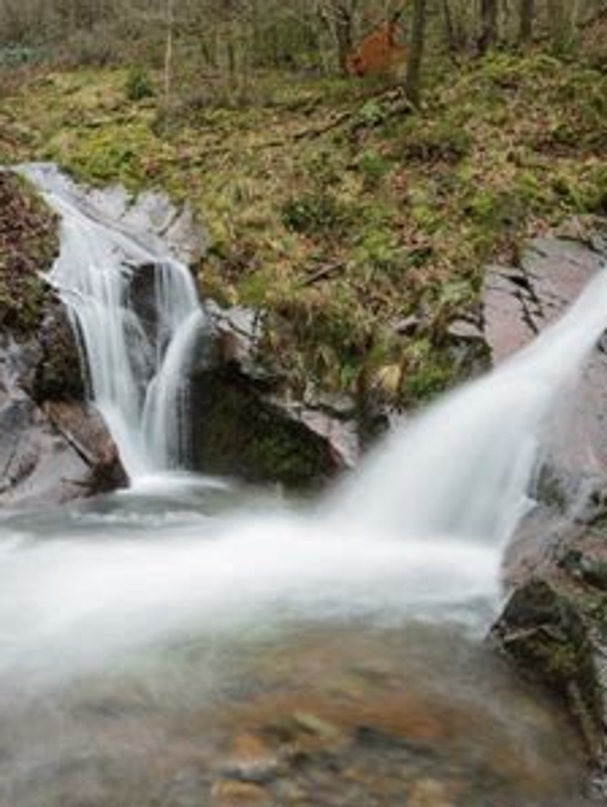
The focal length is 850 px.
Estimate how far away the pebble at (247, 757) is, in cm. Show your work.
Opposite edges: (220, 764), (283, 764)
Actual span ≈ 29.1 cm
Span in pixels = 283 − 220 = 63 px
Distance from the camera = focal length × actual span ÷ span in pixels = 850 × 29.1 ÷ 63 = 392.6 cm
